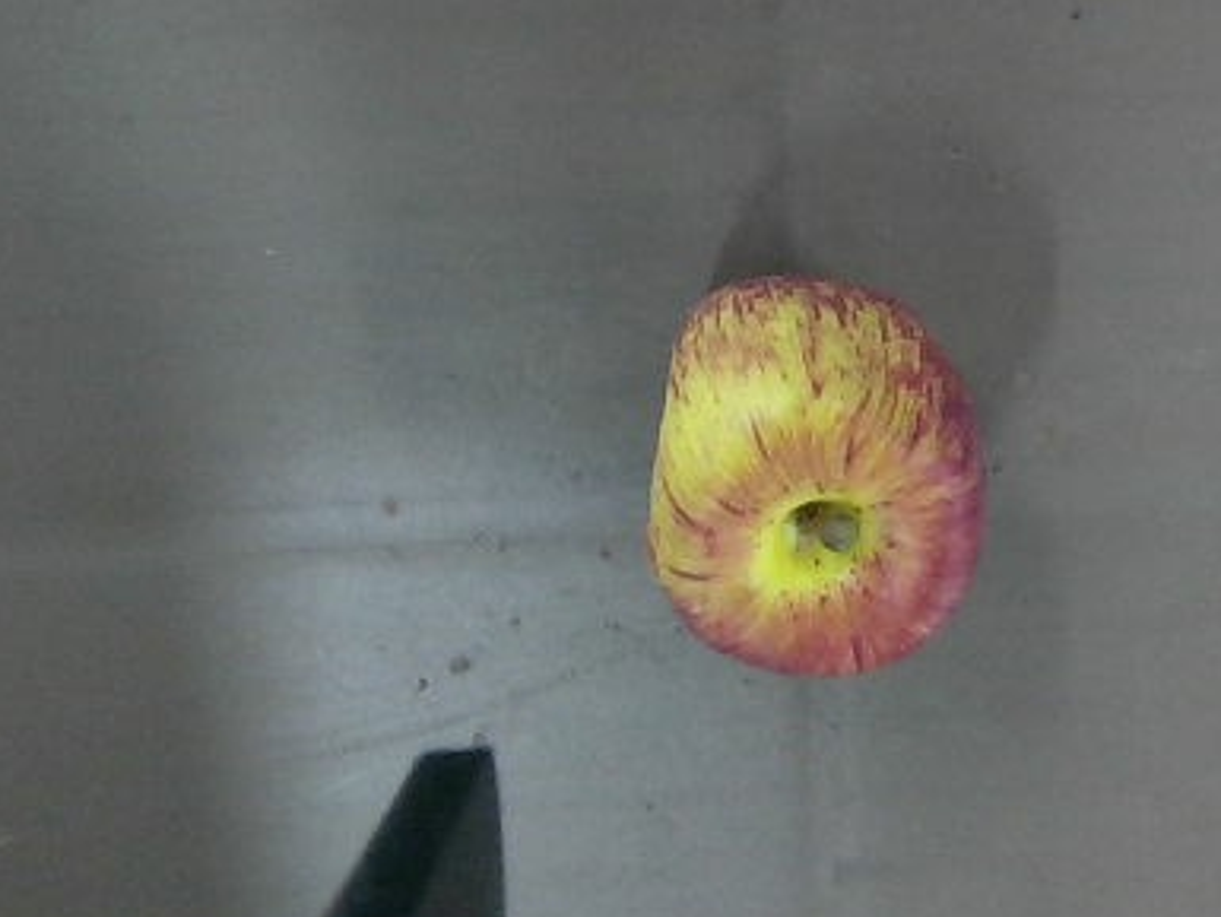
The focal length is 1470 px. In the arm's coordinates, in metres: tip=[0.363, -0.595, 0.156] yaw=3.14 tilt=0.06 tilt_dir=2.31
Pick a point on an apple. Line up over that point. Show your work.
Apple: pixel (819, 483)
Where the gripper would land: (883, 503)
Error right in the picture ≈ -0.011 m
Error up in the picture ≈ 0.004 m
Picture right, in the arm's axes = (cos(yaw), sin(yaw)) = (cos(3.14), sin(3.14)) = (-1.000, 0.002)
Picture up, in the arm's axes = (-sin(yaw), cos(yaw)) = (-0.002, -1.000)
Move = error right * picture right + error up * picture up = -0.011 * (-1.000, 0.002) + 0.004 * (-0.002, -1.000) = (0.011, -0.004) m
Target = tip + move = (0.363, -0.595) + (0.011, -0.004) = (0.374, -0.599) m
Distance to move = sqrt(0.011^2 + (-0.004)^2) = 0.012 m
Lined up already (within 0.02 m)? 0.012 < 0.02, so yes
